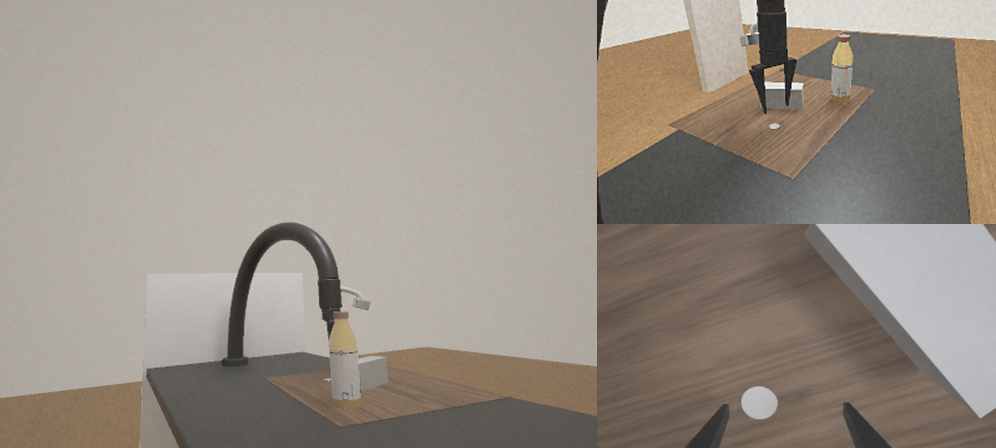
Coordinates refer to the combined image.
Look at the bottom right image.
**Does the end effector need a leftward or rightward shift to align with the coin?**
left

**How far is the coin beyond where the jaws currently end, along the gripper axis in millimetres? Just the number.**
32

